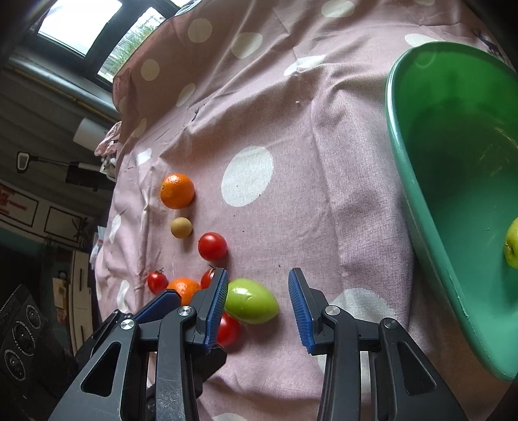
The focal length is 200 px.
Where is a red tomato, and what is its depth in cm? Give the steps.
Location: (213, 247)
Edge pixels: (209, 232), (215, 260)
Size in the image = sqrt((215 - 209)^2 + (260 - 232)^2) = 29 px
Physical size: about 2.7 cm
Depth = focal length * physical size / size in the image = 200 * 2.7 / 29 = 18.6 cm
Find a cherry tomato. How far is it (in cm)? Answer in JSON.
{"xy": [157, 281], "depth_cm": 22.0}
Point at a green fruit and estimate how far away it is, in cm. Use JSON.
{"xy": [251, 303], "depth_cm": 13.1}
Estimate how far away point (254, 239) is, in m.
0.181
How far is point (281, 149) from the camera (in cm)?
19.2
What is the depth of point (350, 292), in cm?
10.8
